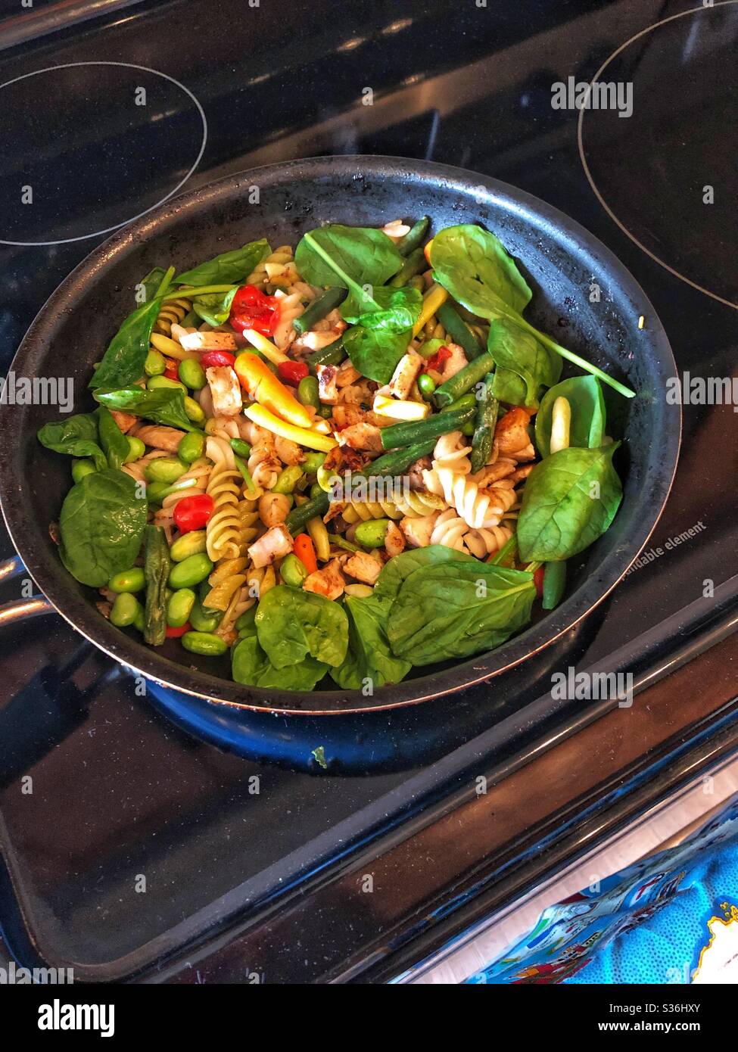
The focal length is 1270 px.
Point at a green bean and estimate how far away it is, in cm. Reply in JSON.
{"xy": [156, 585], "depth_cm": 52.5}
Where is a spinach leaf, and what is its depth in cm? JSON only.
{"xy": [458, 610], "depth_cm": 50.2}
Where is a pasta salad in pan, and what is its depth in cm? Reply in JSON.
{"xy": [334, 456], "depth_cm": 55.7}
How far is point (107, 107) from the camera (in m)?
0.664
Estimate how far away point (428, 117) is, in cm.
66.3
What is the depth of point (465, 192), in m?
0.590
